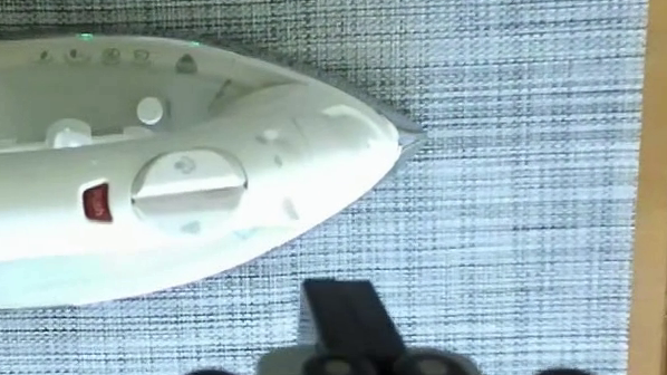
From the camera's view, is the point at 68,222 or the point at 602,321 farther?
the point at 602,321

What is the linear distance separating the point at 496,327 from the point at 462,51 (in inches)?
4.88

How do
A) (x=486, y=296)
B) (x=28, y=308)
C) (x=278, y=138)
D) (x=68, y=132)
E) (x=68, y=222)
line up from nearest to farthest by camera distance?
1. (x=68, y=222)
2. (x=278, y=138)
3. (x=68, y=132)
4. (x=28, y=308)
5. (x=486, y=296)

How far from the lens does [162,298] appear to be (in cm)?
36.0

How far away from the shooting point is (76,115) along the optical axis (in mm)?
292

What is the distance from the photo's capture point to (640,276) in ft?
1.286

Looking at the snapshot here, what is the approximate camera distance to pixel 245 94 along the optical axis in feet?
0.956

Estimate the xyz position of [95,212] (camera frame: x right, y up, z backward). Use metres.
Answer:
(-0.068, -0.007, -0.227)

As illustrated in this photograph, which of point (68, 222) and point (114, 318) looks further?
point (114, 318)

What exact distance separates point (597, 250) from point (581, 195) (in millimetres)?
26

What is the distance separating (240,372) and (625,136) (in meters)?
0.197

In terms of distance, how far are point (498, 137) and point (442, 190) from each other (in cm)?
3.2

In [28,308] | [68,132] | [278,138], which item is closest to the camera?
[278,138]

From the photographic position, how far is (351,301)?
0.518ft

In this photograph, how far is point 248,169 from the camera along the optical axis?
0.247 meters

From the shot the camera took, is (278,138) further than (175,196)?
Yes

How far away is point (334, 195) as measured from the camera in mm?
275

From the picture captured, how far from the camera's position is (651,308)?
39.5 centimetres

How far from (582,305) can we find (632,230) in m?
0.039

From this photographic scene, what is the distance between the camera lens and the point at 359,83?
14.15 inches

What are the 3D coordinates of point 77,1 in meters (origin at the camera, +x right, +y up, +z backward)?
(-0.107, 0.078, -0.335)

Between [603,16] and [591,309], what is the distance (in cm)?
12.8

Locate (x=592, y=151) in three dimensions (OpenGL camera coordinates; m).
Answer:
(0.109, 0.015, -0.379)
